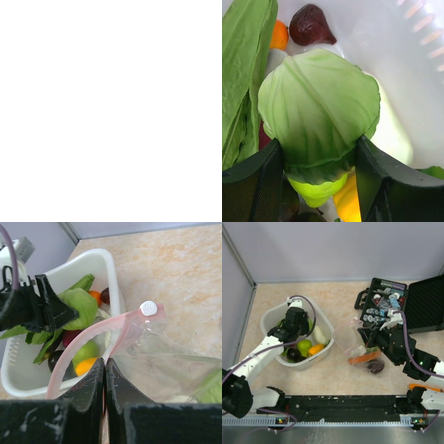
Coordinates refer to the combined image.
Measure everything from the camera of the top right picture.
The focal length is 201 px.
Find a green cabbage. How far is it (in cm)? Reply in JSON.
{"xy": [319, 102], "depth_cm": 11.7}
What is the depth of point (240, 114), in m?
0.177
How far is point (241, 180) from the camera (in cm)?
6.1
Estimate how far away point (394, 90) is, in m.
0.250
